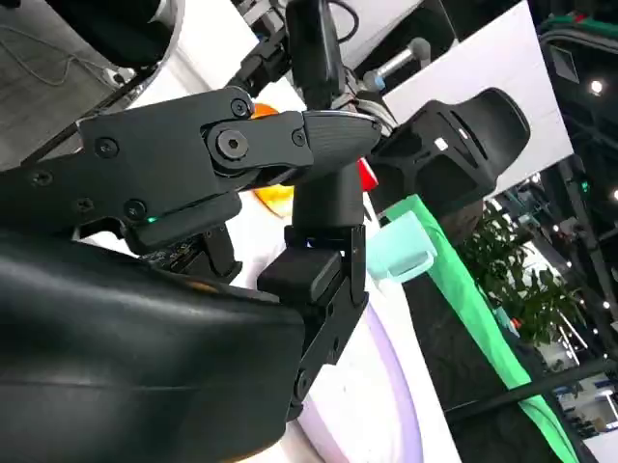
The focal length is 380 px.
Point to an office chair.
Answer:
(453, 145)

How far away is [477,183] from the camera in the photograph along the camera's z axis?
113.7cm

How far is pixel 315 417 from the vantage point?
9.03 inches
